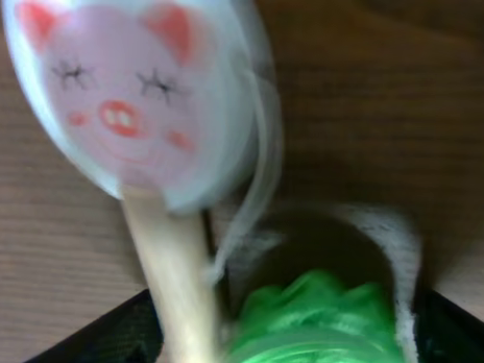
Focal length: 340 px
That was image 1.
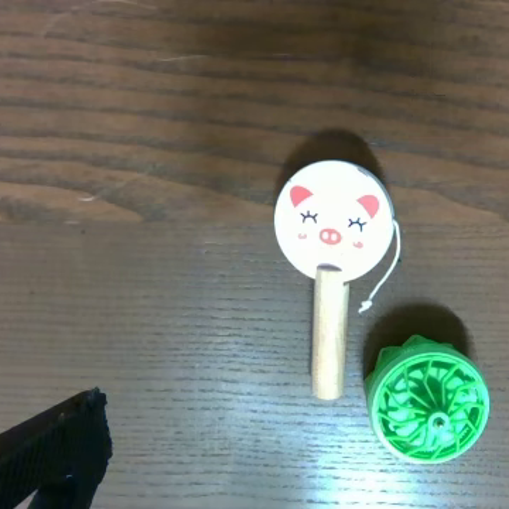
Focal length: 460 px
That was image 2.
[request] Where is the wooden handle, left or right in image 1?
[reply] Left.
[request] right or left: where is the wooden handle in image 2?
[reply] Right.
